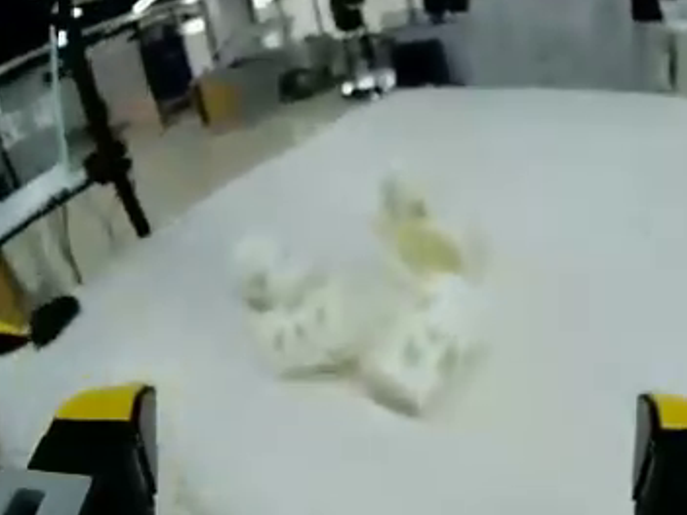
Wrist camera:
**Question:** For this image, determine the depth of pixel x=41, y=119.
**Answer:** Approximately 451.9 centimetres

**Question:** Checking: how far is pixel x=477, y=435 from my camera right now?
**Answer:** Approximately 24.5 centimetres

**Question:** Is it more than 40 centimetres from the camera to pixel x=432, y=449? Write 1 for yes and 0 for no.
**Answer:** 0

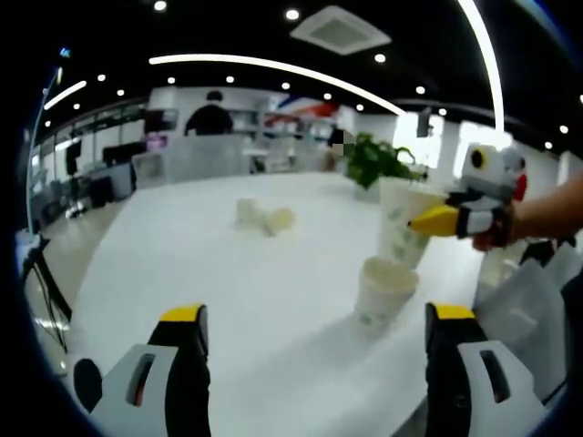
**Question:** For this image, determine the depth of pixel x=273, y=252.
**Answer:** Approximately 40.1 centimetres

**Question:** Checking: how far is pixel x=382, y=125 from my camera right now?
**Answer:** Approximately 562.0 centimetres

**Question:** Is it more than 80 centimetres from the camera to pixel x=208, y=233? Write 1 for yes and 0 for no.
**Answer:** 0

